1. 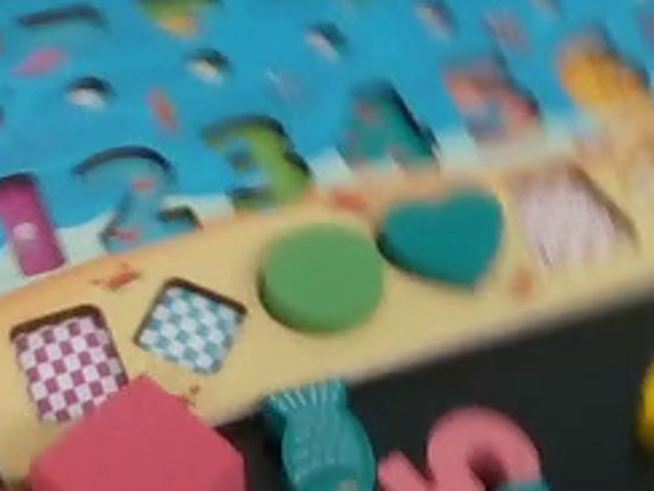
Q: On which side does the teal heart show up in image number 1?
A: Right.
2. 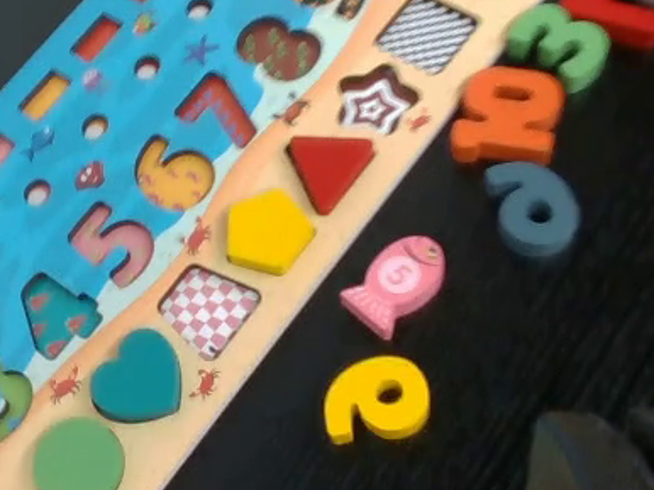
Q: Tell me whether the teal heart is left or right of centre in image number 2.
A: Left.
